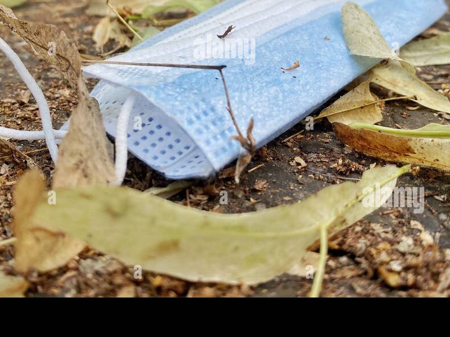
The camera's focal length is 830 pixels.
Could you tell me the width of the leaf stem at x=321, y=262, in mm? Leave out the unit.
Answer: 2
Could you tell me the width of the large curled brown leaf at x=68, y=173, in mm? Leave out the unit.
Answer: 23
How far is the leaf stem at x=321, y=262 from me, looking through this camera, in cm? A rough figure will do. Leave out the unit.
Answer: 22
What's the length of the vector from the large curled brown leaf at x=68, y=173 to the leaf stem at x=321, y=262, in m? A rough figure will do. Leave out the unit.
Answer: 0.07
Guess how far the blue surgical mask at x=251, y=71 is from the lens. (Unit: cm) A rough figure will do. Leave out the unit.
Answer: 29
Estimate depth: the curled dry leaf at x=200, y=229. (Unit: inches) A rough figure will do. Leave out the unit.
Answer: 9
